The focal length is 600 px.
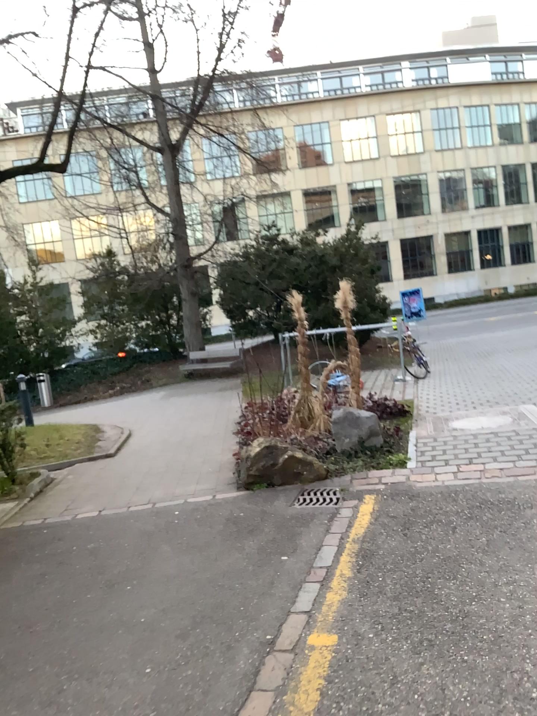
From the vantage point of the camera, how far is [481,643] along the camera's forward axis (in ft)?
8.28

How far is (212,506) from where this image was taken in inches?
195

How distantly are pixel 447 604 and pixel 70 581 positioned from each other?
7.44ft

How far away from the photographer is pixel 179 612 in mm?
3158

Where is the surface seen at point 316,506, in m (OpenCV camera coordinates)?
(0.38, 1.21, 4.65)

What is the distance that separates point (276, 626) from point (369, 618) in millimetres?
449

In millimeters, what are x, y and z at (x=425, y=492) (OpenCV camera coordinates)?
(1210, 1089, 4582)

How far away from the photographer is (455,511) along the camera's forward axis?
4070 mm

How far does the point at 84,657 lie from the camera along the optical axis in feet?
9.28

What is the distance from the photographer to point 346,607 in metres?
3.00

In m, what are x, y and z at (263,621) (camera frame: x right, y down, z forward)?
(-0.02, 1.35, 2.98)

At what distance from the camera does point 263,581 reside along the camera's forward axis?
3.42m

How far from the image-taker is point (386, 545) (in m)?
3.69

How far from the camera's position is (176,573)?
3656 millimetres
